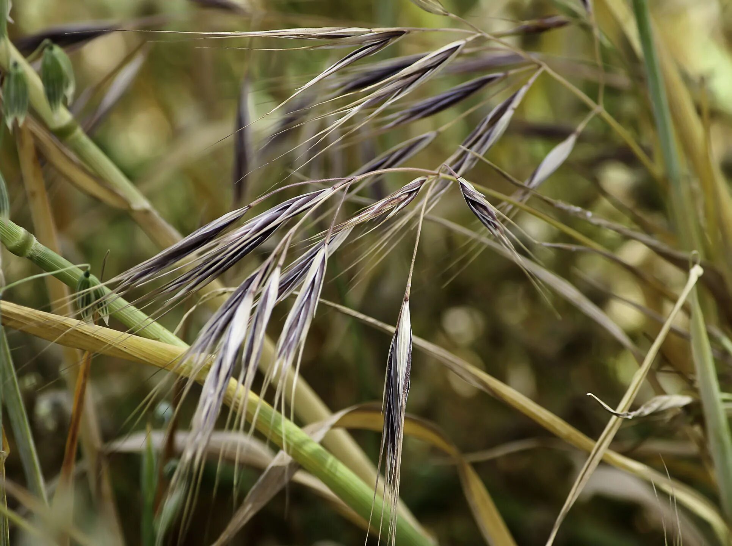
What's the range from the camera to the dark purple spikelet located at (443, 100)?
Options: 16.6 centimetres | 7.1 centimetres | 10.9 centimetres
16.6 centimetres
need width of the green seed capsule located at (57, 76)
0.5 centimetres
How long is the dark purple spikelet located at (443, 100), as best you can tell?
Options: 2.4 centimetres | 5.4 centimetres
2.4 centimetres
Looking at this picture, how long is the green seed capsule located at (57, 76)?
1.1 centimetres
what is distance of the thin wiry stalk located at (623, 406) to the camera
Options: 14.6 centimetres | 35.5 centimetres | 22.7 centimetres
14.6 centimetres
